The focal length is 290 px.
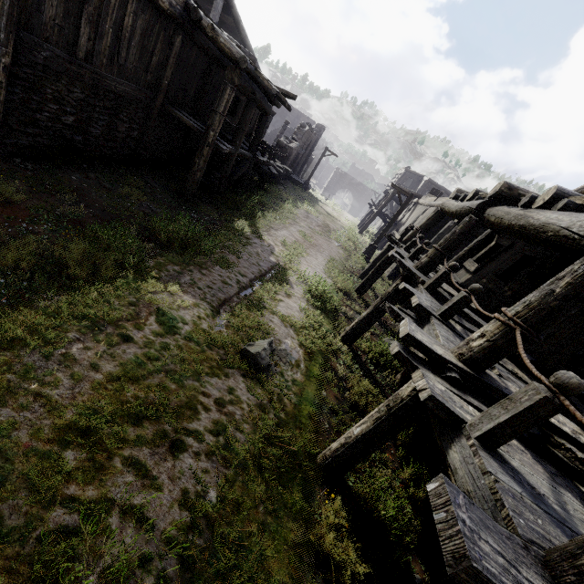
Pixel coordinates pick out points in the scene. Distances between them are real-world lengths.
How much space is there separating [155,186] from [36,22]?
4.68m

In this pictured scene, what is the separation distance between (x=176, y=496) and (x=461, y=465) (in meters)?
2.89

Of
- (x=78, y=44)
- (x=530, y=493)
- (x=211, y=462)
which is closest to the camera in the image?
(x=530, y=493)

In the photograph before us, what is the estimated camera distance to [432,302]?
5609 mm

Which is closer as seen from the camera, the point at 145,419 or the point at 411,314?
the point at 145,419

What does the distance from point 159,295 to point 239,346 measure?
1.85m

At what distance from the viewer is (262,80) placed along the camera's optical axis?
1059 centimetres

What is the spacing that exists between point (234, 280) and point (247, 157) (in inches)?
337

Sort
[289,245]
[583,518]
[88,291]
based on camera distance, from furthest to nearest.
[289,245], [88,291], [583,518]

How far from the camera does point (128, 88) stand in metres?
8.55

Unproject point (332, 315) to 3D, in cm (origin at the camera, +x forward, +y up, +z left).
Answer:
(939, -75, -131)

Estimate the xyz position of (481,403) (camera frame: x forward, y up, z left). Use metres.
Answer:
(3.34, -1.28, -2.17)

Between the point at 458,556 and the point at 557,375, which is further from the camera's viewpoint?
the point at 557,375

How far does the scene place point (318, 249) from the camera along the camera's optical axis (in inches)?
576

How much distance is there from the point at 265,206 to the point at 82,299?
12988 millimetres

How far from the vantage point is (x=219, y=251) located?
8641mm

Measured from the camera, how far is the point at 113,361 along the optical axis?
4.08 meters

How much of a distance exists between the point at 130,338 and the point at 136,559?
277 centimetres

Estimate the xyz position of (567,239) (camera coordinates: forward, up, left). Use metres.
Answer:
(3.69, 0.66, -3.48)

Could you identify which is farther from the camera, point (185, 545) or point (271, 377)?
point (271, 377)

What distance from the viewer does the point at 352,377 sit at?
7387mm

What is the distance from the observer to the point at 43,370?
3488 mm

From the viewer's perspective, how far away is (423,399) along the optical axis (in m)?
2.80
